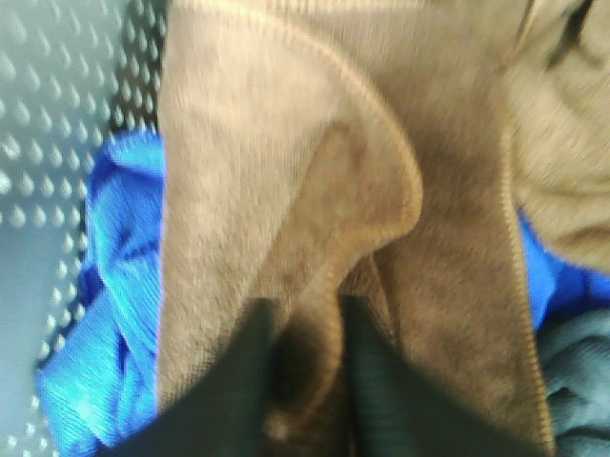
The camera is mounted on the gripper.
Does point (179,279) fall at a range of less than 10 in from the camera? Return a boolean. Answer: true
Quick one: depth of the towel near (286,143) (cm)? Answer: about 16.1 cm
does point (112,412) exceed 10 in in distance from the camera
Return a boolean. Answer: false
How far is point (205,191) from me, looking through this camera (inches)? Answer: about 5.9 in
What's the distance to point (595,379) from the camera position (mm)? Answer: about 171 mm
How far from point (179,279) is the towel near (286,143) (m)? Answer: about 0.057 m
